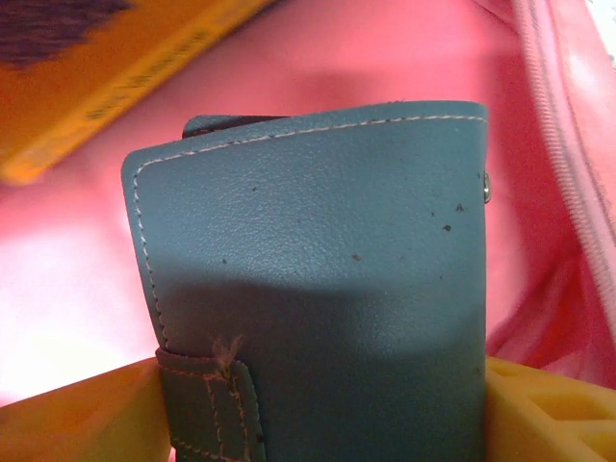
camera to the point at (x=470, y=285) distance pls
0.067 m
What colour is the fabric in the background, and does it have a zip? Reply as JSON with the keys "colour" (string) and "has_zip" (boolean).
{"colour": "pink", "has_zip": true}
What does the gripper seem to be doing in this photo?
gripping a wallet in a bag
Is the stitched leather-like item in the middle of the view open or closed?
closed
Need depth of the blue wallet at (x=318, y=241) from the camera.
0.064 m
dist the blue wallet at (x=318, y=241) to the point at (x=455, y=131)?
0.030 m
